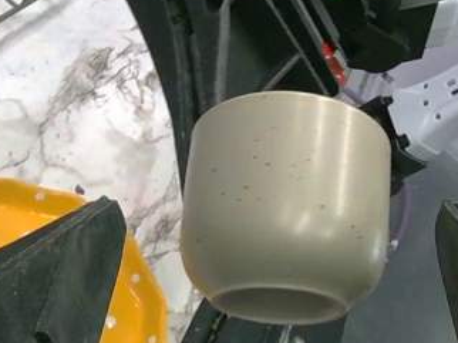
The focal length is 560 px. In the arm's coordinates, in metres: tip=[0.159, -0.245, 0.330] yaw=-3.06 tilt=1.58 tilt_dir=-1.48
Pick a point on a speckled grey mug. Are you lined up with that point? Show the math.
Speckled grey mug: at (288, 180)
Going straight down, the gripper lands at: (278, 215)
Error right in the image ≈ -0.001 m
Error up in the image ≈ 0.007 m
Image right, in the arm's axes = (cos(yaw), sin(yaw)) = (cos(-3.06), sin(-3.06)) = (-0.997, -0.082)
Image up, in the arm's axes = (-sin(yaw), cos(yaw)) = (0.082, -0.997)
Move = error right * image right + error up * image up = -0.001 * (-0.997, -0.082) + 0.007 * (0.082, -0.997) = (0.002, -0.007) m
New position = tip + move = (0.159, -0.245) + (0.002, -0.007) = (0.161, -0.252) m
Length of the move = sqrt(0.002^2 + (-0.007)^2) = 0.007 m
Lined up (within 0.02 m)? 0.007 < 0.02, so yes
